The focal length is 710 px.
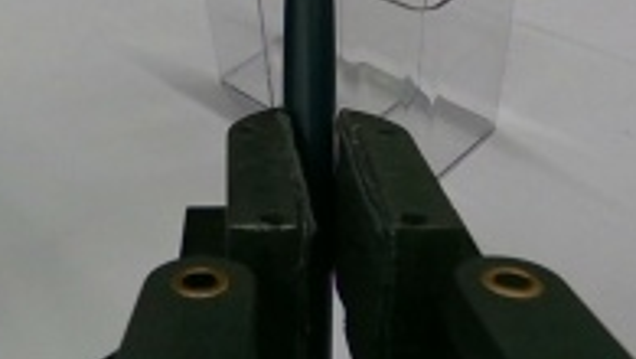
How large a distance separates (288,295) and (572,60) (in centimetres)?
31.2

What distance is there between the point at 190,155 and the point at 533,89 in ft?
0.53

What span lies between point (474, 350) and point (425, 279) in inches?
0.42

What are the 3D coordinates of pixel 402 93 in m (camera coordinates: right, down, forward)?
(0.030, -0.032, 0.259)

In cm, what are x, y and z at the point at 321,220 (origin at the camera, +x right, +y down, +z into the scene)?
(0.0, 0.5, 9.0)

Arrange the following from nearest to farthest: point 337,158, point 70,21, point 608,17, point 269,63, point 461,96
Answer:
point 337,158 < point 461,96 < point 269,63 < point 608,17 < point 70,21

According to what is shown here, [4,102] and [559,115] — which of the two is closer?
[559,115]

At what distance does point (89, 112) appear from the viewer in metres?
0.34

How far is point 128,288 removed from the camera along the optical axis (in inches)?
10.33

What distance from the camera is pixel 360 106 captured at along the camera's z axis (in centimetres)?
28.0

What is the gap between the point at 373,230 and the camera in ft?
0.25

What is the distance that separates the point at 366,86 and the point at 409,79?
2.3 cm

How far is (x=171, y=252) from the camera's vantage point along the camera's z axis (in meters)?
0.27

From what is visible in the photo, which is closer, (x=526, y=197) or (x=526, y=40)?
(x=526, y=197)

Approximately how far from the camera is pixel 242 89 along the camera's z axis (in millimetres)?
342

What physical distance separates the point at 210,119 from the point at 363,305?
0.856 feet

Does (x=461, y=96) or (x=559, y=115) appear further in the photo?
(x=559, y=115)

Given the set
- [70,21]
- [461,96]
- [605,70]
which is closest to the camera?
[461,96]

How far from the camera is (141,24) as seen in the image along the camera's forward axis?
1.314 ft

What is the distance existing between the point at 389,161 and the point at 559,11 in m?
0.33

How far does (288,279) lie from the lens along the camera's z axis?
0.07 metres

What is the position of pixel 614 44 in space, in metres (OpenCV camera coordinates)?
(0.145, -0.067, 0.359)

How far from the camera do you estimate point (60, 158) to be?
31.9 centimetres
